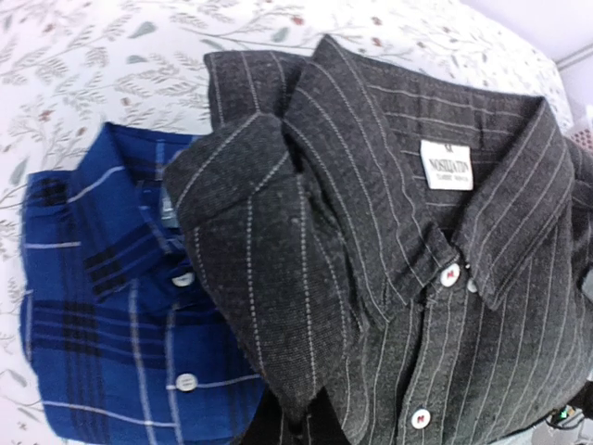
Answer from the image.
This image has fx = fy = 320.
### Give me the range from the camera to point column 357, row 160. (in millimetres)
Approximately 107 mm.

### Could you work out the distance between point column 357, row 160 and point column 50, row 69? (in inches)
Estimated: 12.8 in.

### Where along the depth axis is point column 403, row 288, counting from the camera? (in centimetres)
About 11.7 cm from the camera.

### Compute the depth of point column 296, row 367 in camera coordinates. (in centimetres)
7.7 cm from the camera.

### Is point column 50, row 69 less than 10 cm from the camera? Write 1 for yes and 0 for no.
0

